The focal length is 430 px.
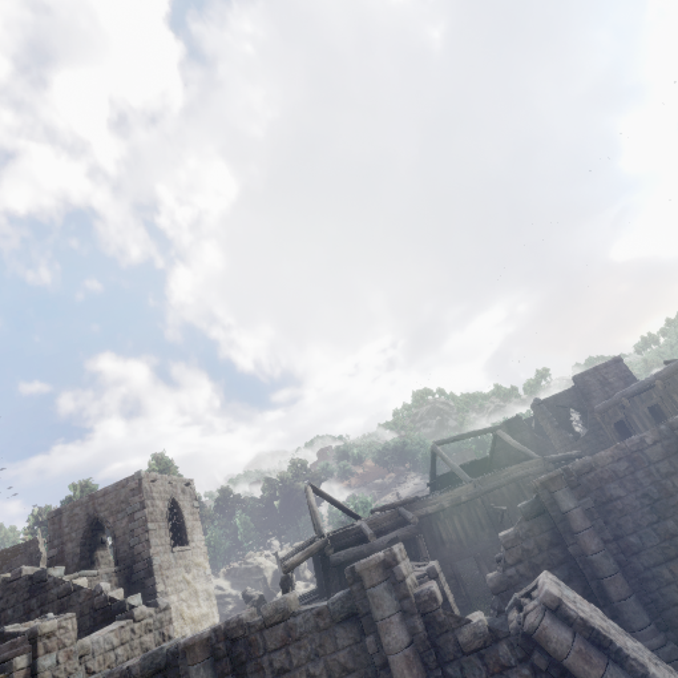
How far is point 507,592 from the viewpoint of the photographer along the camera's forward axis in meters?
13.8

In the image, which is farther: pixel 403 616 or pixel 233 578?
pixel 233 578

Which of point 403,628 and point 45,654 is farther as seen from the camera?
point 45,654

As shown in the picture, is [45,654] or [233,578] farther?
[233,578]

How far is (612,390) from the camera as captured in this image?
3182 centimetres

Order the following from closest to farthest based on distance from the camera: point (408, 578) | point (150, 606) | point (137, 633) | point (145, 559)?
point (408, 578) → point (137, 633) → point (150, 606) → point (145, 559)

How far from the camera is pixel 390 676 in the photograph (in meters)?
9.58

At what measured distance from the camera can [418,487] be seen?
3194 inches

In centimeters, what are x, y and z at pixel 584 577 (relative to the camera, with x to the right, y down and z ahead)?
(745, 718, 1338)

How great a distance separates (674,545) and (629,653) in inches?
243

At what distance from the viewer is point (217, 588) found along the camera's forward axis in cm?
4151

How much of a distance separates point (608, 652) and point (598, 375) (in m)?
28.0

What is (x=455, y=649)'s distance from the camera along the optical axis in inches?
378

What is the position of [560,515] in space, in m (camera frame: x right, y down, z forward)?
(7.03, 5.54, 13.85)

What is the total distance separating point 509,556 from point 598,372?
23.7 meters

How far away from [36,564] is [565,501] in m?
31.4

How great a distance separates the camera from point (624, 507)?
536 inches

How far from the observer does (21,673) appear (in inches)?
460

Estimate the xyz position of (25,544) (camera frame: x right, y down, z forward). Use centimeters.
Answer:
(-2014, 1311, 2873)

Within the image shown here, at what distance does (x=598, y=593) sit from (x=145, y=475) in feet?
75.5

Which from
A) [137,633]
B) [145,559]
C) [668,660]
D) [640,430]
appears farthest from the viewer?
[145,559]

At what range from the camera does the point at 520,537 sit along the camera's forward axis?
46.4 ft

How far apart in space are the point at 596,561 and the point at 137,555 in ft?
72.0
